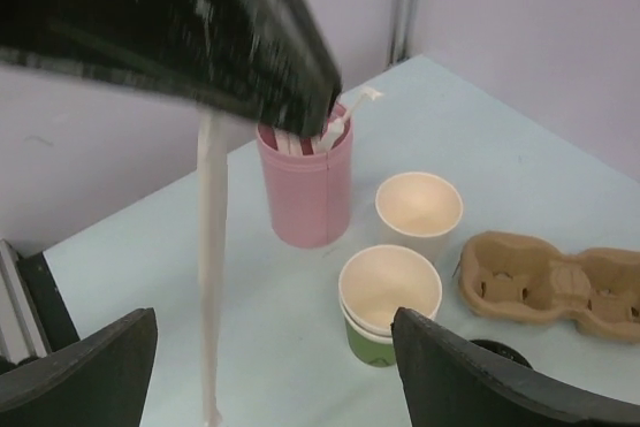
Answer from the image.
The green-sided cup, left of the hand or right of it?
A) right
B) left
Answer: A) right
The cardboard carrier is to the right of the end effector, true?
A) No
B) Yes
Answer: B) Yes
What distance along the pointing axis separates the jaws from the green-sided cup?
A) 4.2cm
B) 18.0cm
C) 8.7cm
Answer: B) 18.0cm
